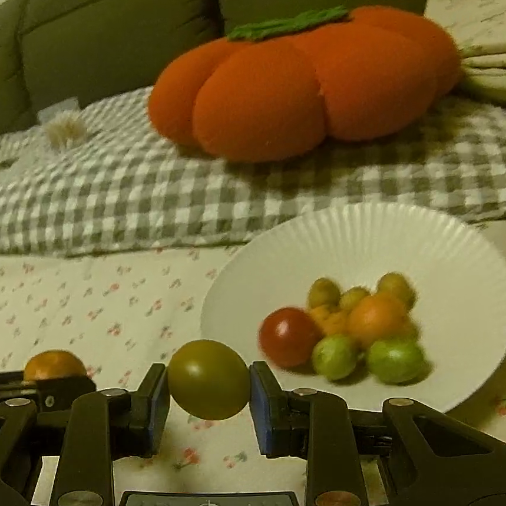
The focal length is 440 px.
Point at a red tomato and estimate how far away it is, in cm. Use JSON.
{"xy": [290, 334], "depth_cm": 25.8}
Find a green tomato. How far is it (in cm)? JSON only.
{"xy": [397, 361], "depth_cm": 22.4}
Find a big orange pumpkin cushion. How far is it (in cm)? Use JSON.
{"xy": [358, 79], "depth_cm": 34.3}
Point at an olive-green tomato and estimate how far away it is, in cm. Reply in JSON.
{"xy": [208, 380], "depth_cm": 13.2}
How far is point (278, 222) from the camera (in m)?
0.398
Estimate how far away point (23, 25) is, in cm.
102.9
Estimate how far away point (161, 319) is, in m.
0.369
